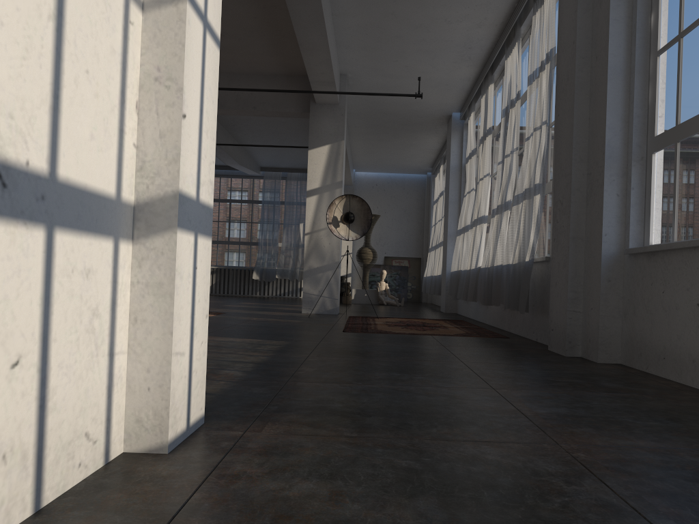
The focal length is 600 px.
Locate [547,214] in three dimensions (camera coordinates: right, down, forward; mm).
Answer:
(1824, -644, 6418)

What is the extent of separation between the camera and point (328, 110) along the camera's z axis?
9.98 metres

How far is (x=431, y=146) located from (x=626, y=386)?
39.6 ft

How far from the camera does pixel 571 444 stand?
2.12 meters

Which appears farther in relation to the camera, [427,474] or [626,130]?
[626,130]

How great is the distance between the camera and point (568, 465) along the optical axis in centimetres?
187

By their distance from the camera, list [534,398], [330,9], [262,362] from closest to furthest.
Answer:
[534,398] → [262,362] → [330,9]

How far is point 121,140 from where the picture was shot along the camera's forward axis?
173 centimetres

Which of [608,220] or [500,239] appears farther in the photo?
[500,239]

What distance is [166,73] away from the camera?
1845 millimetres

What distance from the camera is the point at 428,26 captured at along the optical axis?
8.01 meters

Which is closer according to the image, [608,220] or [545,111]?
[608,220]

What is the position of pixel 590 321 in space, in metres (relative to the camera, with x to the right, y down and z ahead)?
(1.70, 0.36, 4.75)

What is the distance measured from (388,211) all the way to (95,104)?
17435 mm

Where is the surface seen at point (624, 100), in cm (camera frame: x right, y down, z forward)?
(190, -133, 460)

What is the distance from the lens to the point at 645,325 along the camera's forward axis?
4189 mm

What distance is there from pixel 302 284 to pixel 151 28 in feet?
54.9

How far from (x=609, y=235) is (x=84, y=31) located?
3.98m

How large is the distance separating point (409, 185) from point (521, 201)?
1249 cm

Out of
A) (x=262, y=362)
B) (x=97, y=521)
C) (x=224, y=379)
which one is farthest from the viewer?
(x=262, y=362)

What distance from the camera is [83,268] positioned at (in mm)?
1533

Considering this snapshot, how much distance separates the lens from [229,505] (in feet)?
4.71

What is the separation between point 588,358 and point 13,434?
14.1 ft
